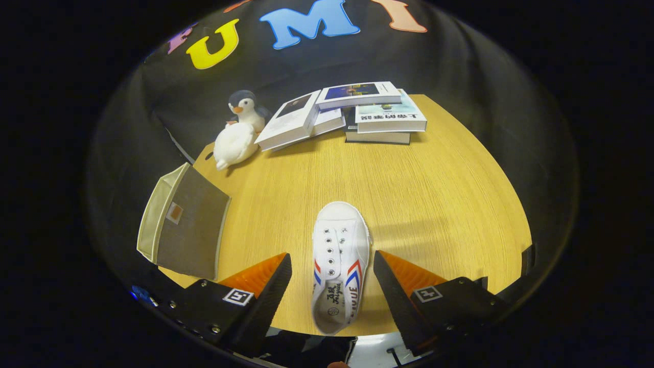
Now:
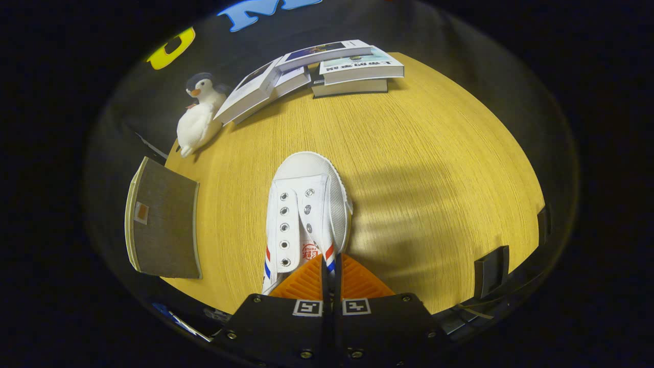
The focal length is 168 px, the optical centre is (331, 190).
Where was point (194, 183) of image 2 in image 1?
[227, 196]
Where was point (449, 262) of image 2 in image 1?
hidden
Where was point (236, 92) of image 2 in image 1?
[277, 121]
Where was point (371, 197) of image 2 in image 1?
[384, 235]
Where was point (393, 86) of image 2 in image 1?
[415, 138]
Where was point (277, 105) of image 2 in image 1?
[313, 141]
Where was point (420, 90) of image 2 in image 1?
[437, 144]
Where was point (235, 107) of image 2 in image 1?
[277, 137]
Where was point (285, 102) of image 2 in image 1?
[320, 141]
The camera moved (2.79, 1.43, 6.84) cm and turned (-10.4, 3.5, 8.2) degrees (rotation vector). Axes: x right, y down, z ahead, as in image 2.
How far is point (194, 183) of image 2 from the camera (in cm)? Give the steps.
Match in image 1: (227, 196)
Lens distortion: too large to triangulate
Depth ≈ 31.8 cm
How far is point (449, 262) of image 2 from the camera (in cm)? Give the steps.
Match in image 1: hidden, so can't triangulate
Depth ≈ 15.6 cm
